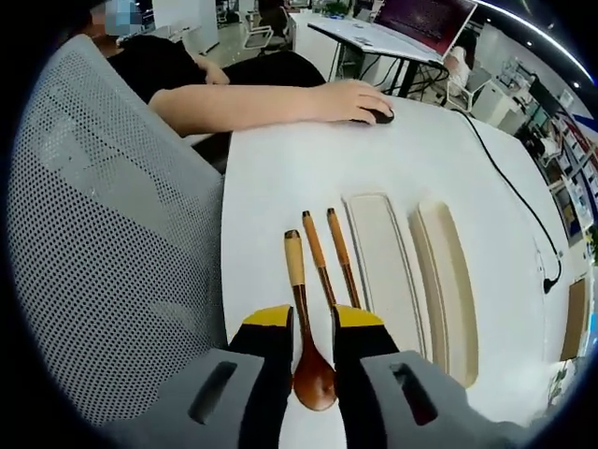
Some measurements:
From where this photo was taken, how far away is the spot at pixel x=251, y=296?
It's roughly 169 millimetres from the lens.
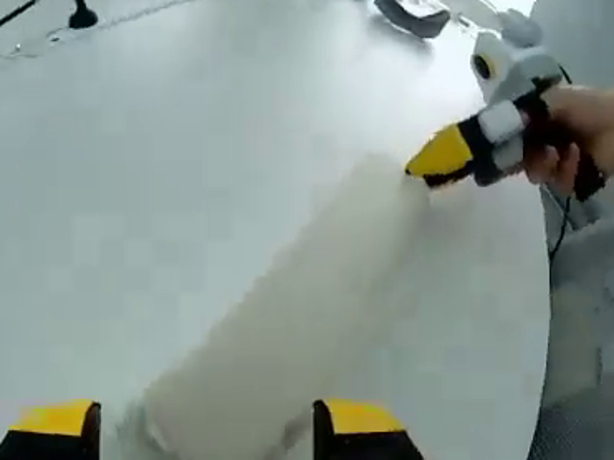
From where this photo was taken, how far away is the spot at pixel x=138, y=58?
It's roughly 285 millimetres from the lens.
